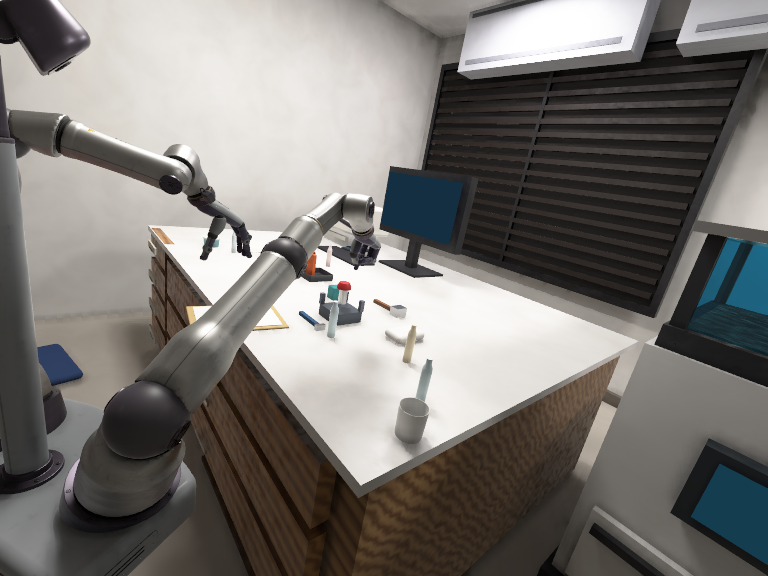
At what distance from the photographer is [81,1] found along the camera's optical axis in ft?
7.250

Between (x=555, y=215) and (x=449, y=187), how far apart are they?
1447 millimetres

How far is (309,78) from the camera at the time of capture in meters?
3.227

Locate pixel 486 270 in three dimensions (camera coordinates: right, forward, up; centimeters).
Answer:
(106.9, 372.8, 18.3)

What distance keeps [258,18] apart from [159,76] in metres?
0.911

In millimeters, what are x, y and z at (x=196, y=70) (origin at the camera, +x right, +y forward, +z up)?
(-1409, 2686, 1635)

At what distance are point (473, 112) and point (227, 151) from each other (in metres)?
2.393

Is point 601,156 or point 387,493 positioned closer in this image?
point 387,493

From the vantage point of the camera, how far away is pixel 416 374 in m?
1.092

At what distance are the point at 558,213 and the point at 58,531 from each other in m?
3.368

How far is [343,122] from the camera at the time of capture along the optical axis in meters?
3.576

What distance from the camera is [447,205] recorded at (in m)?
2.107

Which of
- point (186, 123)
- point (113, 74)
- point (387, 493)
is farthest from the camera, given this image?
point (186, 123)

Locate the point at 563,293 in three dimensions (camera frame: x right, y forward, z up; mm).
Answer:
(1583, 3152, -49)

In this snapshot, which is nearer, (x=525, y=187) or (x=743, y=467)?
(x=743, y=467)

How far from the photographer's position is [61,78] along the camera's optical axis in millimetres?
2263

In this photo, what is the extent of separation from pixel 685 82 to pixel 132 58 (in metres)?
3.743

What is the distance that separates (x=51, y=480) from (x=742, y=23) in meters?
3.419

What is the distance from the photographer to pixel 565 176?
2.972 metres

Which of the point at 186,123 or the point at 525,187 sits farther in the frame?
the point at 525,187

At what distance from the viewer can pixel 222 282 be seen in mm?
1561

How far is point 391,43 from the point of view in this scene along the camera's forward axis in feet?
11.892

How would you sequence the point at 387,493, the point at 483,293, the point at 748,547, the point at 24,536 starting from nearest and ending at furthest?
1. the point at 24,536
2. the point at 387,493
3. the point at 748,547
4. the point at 483,293
